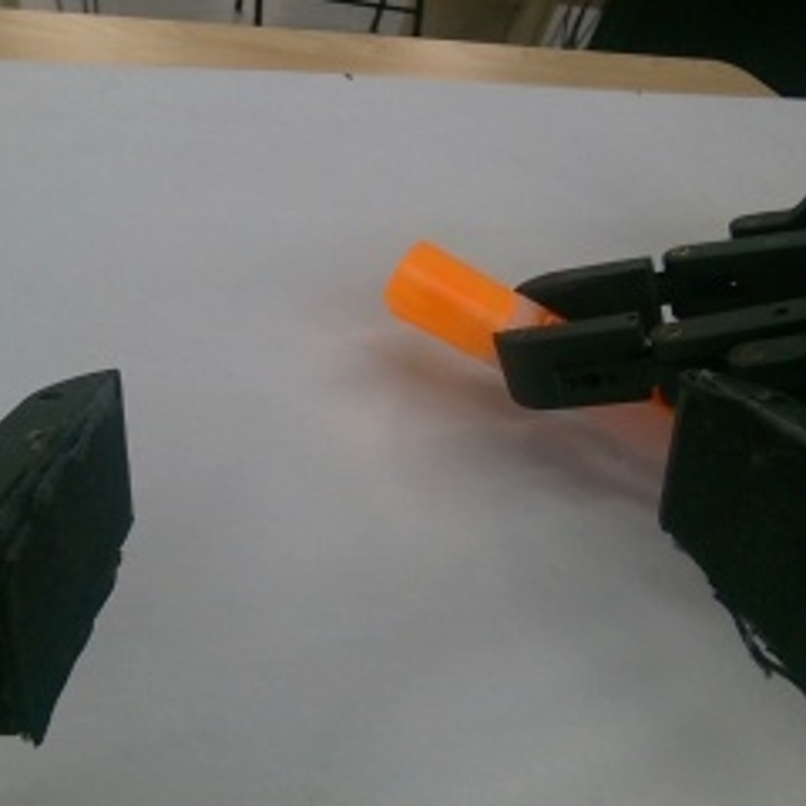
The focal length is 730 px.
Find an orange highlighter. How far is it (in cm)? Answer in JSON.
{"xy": [455, 300], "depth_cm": 21.5}
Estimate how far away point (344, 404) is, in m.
0.224
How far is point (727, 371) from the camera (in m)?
0.172
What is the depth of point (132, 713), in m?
0.152
